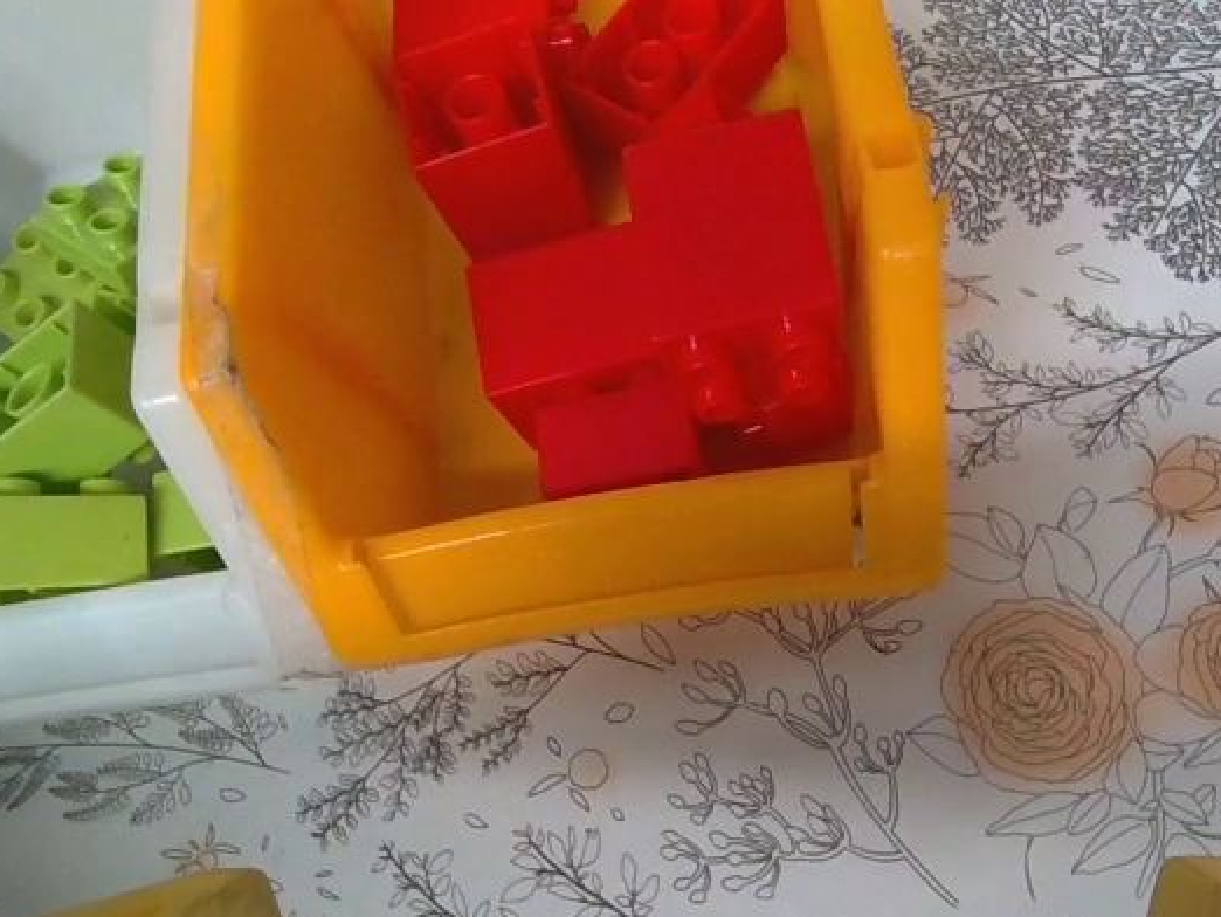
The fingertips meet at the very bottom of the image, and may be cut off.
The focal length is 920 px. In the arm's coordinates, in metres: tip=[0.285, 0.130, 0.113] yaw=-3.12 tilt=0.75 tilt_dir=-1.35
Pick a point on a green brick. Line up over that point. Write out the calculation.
Green brick: at (50, 417)
Going straight down, the gripper lands at: (800, 868)
Error right in the picture ≈ -0.141 m
Error up in the picture ≈ 0.088 m
Picture right, in the arm's axes = (cos(yaw), sin(yaw)) = (cos(-3.12), sin(-3.12)) = (-1.000, -0.022)
Picture up, in the arm's axes = (-sin(yaw), cos(yaw)) = (0.022, -1.000)
Move = error right × picture right + error up × picture up = -0.141 × (-1.000, -0.022) + 0.088 × (0.022, -1.000) = (0.143, -0.085) m
Goal = tip + move = (0.285, 0.130) + (0.143, -0.085) = (0.428, 0.045) m
Distance to move = √(0.143² + (-0.085)²) = 0.166 m
Lined up to begin with (within 0.02 m)? 0.166 ≥ 0.02, so no
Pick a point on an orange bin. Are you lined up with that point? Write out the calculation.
Orange bin: at (330, 366)
Going straight down, the gripper lands at: (800, 868)
Error right in the picture ≈ -0.082 m
Error up in the picture ≈ 0.095 m
Picture right, in the arm's axes = (cos(yaw), sin(yaw)) = (cos(-3.12), sin(-3.12)) = (-1.000, -0.022)
Picture up, in the arm's axes = (-sin(yaw), cos(yaw)) = (0.022, -1.000)
Move = error right × picture right + error up × picture up = -0.082 × (-1.000, -0.022) + 0.095 × (0.022, -1.000) = (0.084, -0.093) m
Goal = tip + move = (0.285, 0.130) + (0.084, -0.093) = (0.369, 0.037) m
Distance to move = √(0.084² + (-0.093)²) = 0.125 m
Lined up (within 0.02 m)? 0.125 ≥ 0.02, so no
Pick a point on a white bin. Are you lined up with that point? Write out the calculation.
White bin: at (45, 69)
Going straight down, the gripper lands at: (800, 868)
Error right in the picture ≈ -0.182 m
Error up in the picture ≈ 0.197 m
Picture right, in the arm's axes = (cos(yaw), sin(yaw)) = (cos(-3.12), sin(-3.12)) = (-1.000, -0.022)
Picture up, in the arm's axes = (-sin(yaw), cos(yaw)) = (0.022, -1.000)
Move = error right × picture right + error up × picture up = -0.182 × (-1.000, -0.022) + 0.197 × (0.022, -1.000) = (0.186, -0.193) m
Goal = tip + move = (0.285, 0.130) + (0.186, -0.193) = (0.471, -0.063) m
Distance to move = √(0.186² + (-0.193)²) = 0.268 m
Lined up (within 0.02 m)? 0.268 ≥ 0.02, so no
